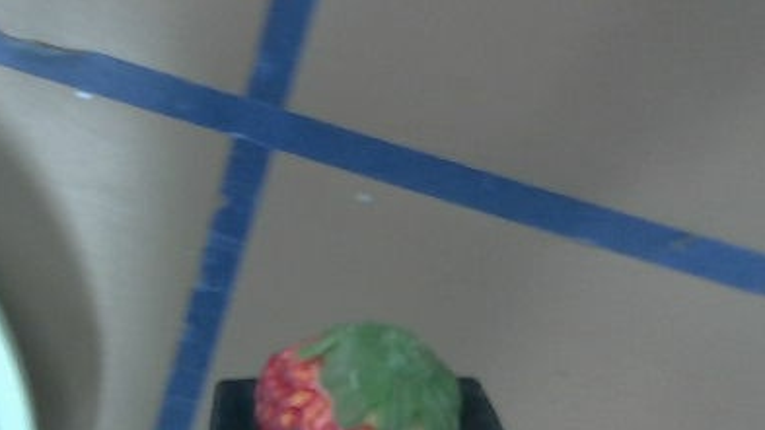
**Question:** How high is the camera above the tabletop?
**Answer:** It's 19.7 centimeters up.

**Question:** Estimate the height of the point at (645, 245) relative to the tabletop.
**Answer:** It's 0.0 centimeters up.

